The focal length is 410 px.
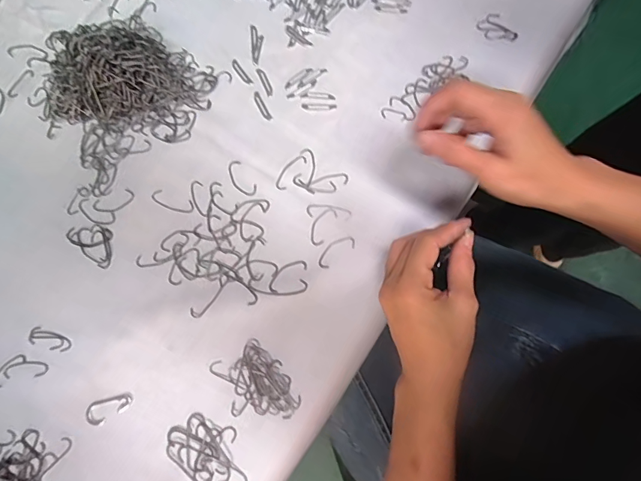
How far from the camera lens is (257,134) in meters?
0.398

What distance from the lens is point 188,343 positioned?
35.2 centimetres

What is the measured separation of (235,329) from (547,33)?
0.432 meters

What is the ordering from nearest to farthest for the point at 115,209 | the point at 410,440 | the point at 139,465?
the point at 410,440 < the point at 139,465 < the point at 115,209

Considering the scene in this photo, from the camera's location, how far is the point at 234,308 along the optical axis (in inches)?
14.10

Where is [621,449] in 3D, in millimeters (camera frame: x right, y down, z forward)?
(271, 188, 368)

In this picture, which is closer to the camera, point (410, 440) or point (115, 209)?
point (410, 440)

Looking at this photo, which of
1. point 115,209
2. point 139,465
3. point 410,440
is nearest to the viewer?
point 410,440

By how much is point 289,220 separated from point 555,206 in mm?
215

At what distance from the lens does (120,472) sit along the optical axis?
329mm

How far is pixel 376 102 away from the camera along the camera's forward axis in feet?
1.329

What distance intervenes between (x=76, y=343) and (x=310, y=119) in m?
0.294

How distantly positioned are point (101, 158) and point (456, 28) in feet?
1.249

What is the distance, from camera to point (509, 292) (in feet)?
1.530

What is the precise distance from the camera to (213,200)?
38.4cm

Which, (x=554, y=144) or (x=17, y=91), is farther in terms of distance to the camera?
(x=17, y=91)

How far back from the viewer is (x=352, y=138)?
39.6cm

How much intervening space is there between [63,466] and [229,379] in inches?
5.80

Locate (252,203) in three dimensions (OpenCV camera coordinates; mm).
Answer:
(-64, -35, 382)

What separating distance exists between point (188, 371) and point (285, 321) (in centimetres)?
9.2

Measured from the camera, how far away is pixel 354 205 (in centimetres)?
38.0

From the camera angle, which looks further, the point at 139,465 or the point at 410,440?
the point at 139,465

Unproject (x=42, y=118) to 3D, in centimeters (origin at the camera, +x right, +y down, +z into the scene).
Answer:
(-27.3, -12.0, 40.0)
